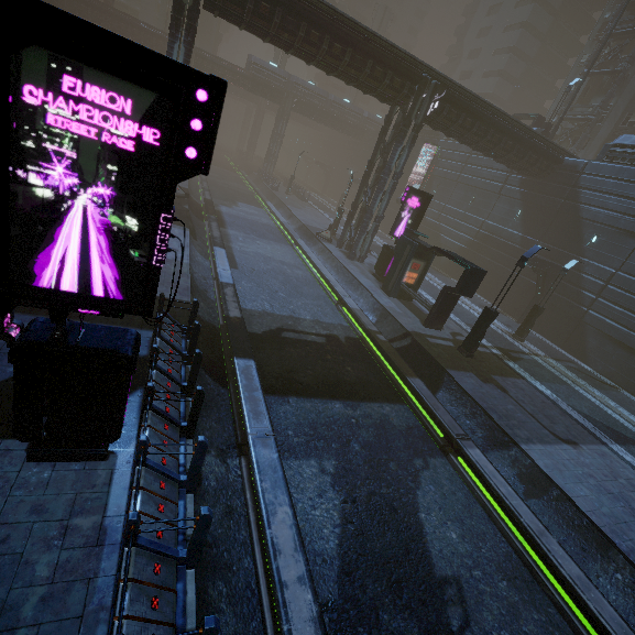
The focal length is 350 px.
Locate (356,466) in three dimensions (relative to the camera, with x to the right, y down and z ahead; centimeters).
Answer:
(103, 399, 951)

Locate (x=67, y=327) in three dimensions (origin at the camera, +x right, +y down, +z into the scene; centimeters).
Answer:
(-364, 14, 512)

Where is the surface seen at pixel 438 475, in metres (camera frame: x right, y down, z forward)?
(3.53, 4.62, 10.31)

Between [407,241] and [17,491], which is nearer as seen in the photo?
[17,491]

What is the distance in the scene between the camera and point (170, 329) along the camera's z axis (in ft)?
29.9

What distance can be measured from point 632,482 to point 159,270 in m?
15.6

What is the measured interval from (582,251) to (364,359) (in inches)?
778

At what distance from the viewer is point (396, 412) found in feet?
40.9

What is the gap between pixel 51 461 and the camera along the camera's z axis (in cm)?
570

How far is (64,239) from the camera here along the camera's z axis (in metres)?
4.36

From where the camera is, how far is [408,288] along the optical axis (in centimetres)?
2006

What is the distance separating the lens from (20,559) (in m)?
4.52

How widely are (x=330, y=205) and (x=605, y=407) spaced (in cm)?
4351

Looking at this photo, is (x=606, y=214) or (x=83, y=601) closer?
(x=83, y=601)

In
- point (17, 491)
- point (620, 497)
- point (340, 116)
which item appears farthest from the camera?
point (340, 116)

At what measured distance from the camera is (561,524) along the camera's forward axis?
9550 millimetres

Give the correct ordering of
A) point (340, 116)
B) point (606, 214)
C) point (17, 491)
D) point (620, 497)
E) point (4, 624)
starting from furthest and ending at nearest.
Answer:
point (340, 116) > point (606, 214) > point (620, 497) > point (17, 491) > point (4, 624)

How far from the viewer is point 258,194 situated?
139 ft

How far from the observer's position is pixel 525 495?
1033 cm

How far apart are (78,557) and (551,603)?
9587 mm

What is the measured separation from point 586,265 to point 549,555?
22.1m

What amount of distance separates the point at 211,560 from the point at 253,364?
18.0ft

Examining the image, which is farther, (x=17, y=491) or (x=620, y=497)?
(x=620, y=497)
